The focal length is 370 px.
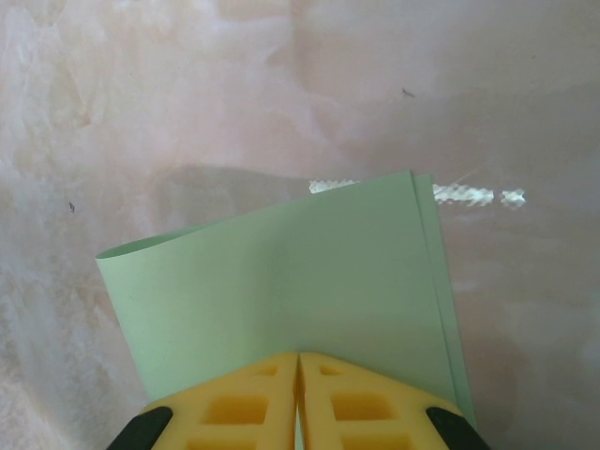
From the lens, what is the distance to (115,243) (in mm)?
138

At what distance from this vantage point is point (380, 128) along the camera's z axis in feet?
0.24

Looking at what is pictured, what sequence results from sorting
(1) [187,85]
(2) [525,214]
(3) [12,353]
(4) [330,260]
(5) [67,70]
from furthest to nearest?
1. (3) [12,353]
2. (5) [67,70]
3. (1) [187,85]
4. (4) [330,260]
5. (2) [525,214]

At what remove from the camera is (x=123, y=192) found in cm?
12.9

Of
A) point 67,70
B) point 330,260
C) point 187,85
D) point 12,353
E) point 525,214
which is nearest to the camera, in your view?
point 525,214

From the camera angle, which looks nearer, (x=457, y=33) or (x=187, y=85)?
(x=457, y=33)

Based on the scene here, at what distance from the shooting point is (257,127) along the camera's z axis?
0.09 meters

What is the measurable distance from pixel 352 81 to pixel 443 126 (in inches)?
0.82

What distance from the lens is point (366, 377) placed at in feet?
0.24

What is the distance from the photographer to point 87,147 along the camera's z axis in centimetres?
13.9

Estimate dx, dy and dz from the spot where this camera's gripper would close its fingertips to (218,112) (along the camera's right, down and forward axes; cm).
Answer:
(-2.2, -6.6, 0.3)

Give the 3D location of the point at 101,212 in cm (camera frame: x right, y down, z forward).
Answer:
(-7.6, -0.6, 14.0)

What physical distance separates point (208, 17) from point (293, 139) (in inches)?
1.62

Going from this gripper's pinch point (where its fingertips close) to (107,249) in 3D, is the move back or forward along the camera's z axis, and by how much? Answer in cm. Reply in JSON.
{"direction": "forward", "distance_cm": 4.8}

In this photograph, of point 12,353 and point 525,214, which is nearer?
point 525,214

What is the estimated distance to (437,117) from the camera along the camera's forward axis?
0.07 meters

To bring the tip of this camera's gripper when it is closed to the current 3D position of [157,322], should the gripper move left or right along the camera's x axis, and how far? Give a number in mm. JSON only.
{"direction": "left", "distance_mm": 48}

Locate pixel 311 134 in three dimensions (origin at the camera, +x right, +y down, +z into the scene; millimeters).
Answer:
(2, -21, 81)

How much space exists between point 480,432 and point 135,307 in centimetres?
10.6

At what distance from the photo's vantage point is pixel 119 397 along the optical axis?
0.514ft

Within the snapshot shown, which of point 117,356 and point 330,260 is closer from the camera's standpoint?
point 330,260

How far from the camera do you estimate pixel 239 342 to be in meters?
0.10

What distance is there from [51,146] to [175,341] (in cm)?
10.6

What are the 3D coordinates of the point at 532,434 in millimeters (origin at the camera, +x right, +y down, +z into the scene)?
(41, 36, 65)

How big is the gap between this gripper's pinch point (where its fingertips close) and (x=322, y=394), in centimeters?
2.6

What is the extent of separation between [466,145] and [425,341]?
0.04 metres
